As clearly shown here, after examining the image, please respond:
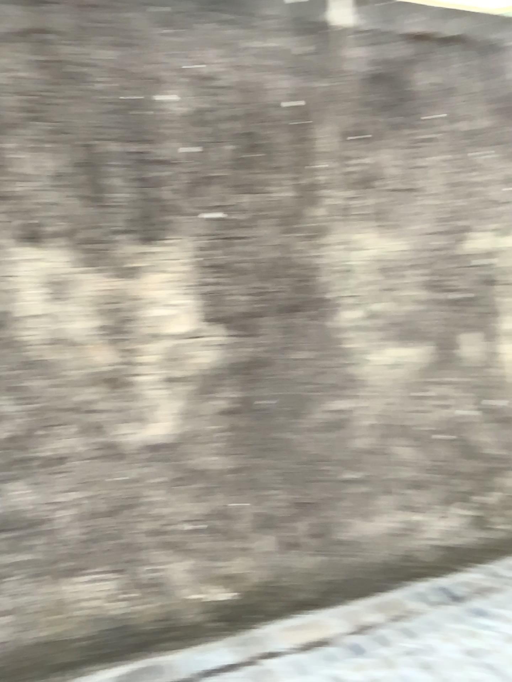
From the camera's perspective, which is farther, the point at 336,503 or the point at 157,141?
the point at 336,503

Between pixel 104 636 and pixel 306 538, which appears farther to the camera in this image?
pixel 306 538

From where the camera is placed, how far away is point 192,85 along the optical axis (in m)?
2.17

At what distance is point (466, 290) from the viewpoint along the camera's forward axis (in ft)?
8.91

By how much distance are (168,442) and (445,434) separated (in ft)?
4.38

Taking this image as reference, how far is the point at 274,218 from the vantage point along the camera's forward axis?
231cm

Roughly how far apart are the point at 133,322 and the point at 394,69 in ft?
5.36

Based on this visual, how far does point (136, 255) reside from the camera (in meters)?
2.08

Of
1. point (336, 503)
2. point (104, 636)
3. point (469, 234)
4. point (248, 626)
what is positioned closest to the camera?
point (104, 636)

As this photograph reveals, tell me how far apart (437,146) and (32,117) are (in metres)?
1.76

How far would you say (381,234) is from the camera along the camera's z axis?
2523 mm

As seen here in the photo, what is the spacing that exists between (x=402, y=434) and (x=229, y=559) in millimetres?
939

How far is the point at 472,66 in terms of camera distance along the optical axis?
8.93 feet

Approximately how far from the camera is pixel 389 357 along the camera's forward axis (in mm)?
2537

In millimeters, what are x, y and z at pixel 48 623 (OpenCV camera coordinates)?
(-710, 966, 1943)

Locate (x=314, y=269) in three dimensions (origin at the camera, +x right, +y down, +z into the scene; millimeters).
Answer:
(240, -292, 2385)

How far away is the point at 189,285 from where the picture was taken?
2162mm

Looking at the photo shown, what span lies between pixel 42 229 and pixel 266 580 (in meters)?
1.58

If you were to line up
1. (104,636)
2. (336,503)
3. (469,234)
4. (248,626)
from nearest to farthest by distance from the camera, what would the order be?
(104,636) → (248,626) → (336,503) → (469,234)

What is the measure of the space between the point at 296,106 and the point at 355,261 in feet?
2.24

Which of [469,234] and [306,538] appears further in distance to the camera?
[469,234]

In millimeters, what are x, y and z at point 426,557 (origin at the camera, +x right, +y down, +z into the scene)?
(780, 1002, 2631)

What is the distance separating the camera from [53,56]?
1.96 m
